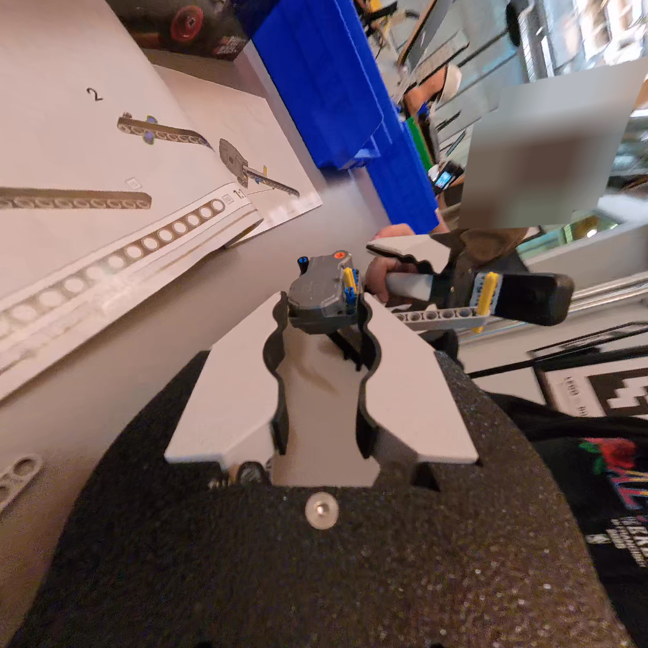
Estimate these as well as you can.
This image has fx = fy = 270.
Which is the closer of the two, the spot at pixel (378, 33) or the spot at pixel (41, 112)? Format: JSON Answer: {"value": "spot at pixel (41, 112)"}
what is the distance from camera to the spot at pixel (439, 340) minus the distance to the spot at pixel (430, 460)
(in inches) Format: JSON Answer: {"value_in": 9.6}
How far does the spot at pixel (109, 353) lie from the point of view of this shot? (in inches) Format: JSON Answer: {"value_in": 4.7}
